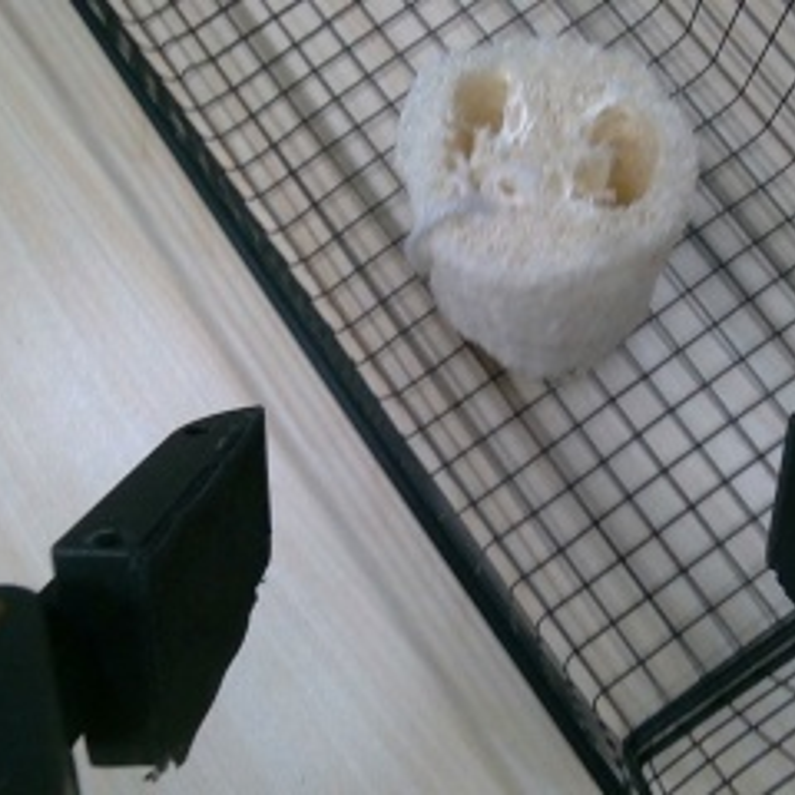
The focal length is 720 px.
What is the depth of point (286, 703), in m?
0.210
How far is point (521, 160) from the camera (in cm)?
14.3
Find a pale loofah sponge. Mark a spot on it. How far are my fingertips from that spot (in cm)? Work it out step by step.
Where the fingertips would meet: pixel (506, 439), depth ≈ 11.2 cm
Pale loofah sponge: pixel (544, 140), depth ≈ 14.4 cm
Ahead = object depth - fingertip depth = 14.4 - 11.2 = 3.2 cm
Right of the fingertips ≈ 1.0 cm
Down from the fingertips ≈ -5.8 cm
Distance = √(ahead² + right² + down²) = √(3.2² + 1.0² + (-5.8)²) = 6.7 cm
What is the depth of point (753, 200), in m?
0.221
